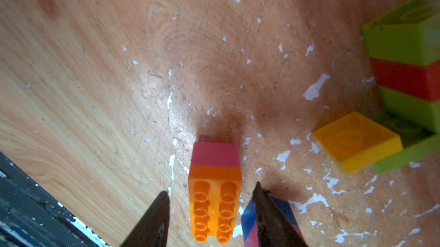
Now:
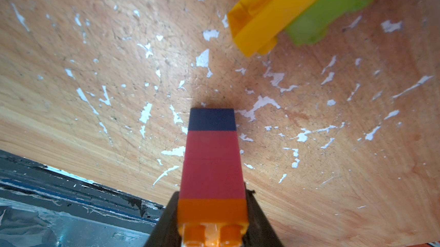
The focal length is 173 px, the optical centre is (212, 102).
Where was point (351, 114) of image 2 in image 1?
[383, 224]
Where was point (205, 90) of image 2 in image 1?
[275, 179]
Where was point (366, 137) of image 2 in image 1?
out of view
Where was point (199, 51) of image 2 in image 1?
[282, 150]
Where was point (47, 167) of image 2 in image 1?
[74, 221]
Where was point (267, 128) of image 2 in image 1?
[313, 223]
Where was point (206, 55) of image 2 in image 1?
[287, 154]
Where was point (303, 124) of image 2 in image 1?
[343, 226]
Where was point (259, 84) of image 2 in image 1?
[317, 184]
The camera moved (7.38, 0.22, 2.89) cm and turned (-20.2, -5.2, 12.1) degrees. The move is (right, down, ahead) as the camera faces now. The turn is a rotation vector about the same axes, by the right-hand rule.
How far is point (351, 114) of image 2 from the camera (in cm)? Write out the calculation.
Same point in image 1: (383, 224)
Lens distortion: small, but non-square pixels can throw off triangulation
Estimated depth ≈ 12.8 cm
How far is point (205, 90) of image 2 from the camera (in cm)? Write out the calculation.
Same point in image 1: (275, 179)
Lens distortion: small, but non-square pixels can throw off triangulation
Estimated depth ≈ 11.4 cm
